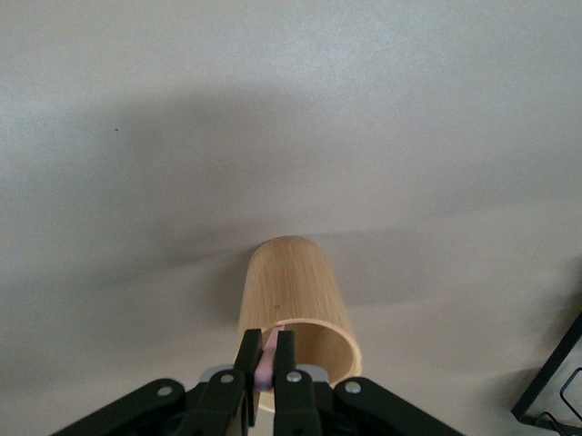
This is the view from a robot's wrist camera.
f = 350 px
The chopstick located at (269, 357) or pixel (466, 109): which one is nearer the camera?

Between the chopstick located at (269, 357) and pixel (466, 109), the one closer to the camera is the chopstick located at (269, 357).

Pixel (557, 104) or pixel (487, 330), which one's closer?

Between pixel (487, 330) and pixel (557, 104), the one that comes first in depth is pixel (557, 104).

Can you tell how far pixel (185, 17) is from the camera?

The estimated depth of pixel (185, 17) from the camera is 0.255 metres.

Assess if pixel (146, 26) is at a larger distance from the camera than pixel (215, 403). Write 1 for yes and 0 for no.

1

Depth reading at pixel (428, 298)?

The camera sees pixel (428, 298) at a depth of 0.355 metres.

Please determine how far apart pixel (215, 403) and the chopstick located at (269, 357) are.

The segment joining pixel (215, 403) and the chopstick located at (269, 357) has a length of 0.042 metres.

